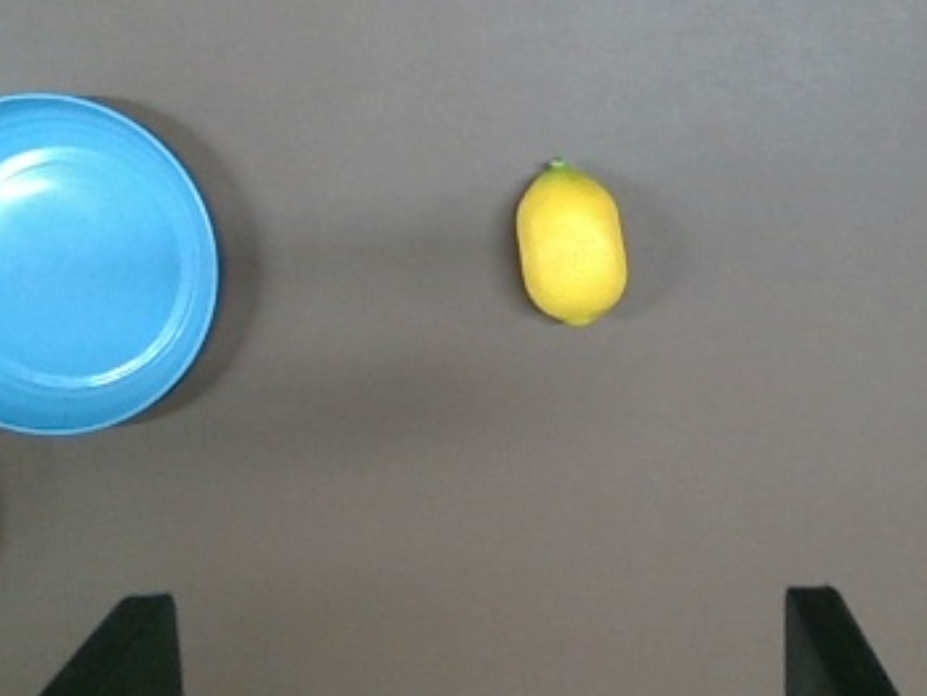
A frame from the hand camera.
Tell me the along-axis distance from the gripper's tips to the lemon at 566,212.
40.0 cm in the pointing direction.
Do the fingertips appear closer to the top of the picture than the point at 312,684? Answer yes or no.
Yes.
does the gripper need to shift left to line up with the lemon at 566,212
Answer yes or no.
No.
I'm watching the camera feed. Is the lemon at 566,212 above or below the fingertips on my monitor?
The lemon at 566,212 appears above the fingertips in the photo.
